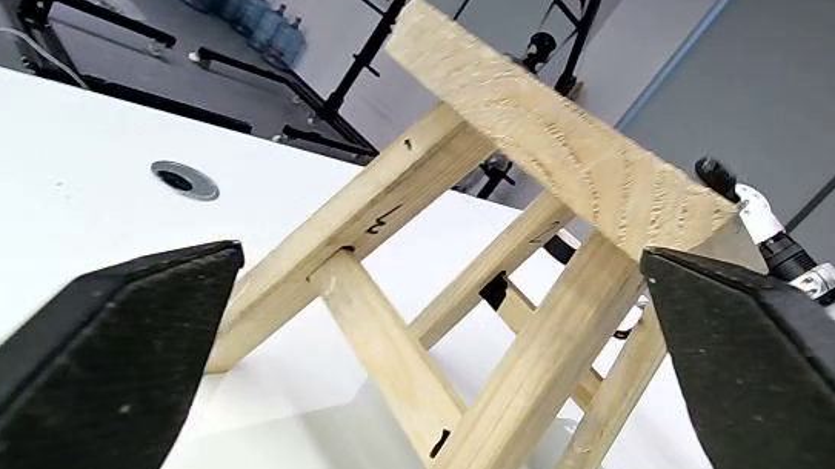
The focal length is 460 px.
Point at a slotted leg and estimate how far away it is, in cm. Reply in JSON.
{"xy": [503, 426], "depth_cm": 16.8}
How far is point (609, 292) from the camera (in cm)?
16.6
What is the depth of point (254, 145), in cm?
57.7
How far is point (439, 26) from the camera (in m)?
0.204
